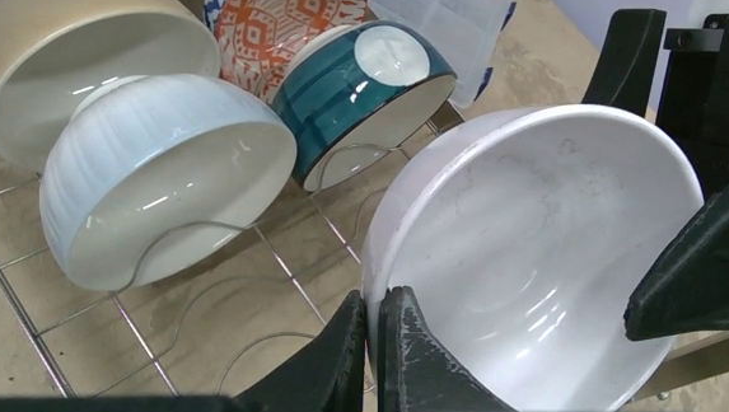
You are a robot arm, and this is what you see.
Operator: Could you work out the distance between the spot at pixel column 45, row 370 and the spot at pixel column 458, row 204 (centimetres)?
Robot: 25.0 centimetres
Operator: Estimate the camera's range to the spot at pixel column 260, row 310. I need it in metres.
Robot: 0.347 metres
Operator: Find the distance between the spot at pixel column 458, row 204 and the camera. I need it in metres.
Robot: 0.161 metres
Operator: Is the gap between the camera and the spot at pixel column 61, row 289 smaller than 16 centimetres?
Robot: no
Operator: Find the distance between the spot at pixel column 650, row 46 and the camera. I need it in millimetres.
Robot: 211 millimetres
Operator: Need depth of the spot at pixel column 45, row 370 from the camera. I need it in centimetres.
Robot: 29.5 centimetres
